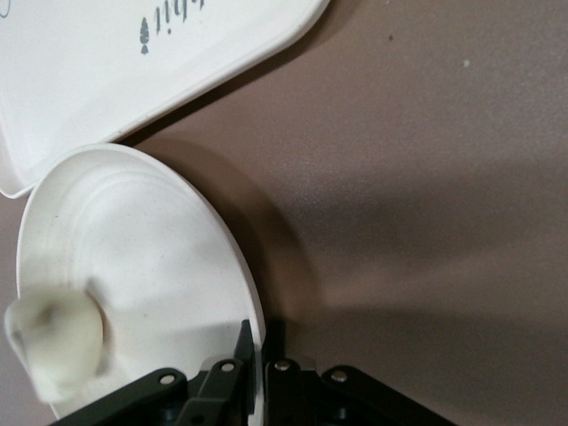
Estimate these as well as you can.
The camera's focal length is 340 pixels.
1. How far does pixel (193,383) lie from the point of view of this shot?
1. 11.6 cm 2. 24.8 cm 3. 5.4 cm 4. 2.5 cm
1
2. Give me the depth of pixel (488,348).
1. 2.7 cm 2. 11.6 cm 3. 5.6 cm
2
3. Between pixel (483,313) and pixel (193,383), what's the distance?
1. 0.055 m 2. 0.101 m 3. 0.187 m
2
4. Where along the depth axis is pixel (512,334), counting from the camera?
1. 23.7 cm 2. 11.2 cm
2
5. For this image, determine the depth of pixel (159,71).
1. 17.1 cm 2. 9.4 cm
1
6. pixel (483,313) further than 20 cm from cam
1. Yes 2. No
2
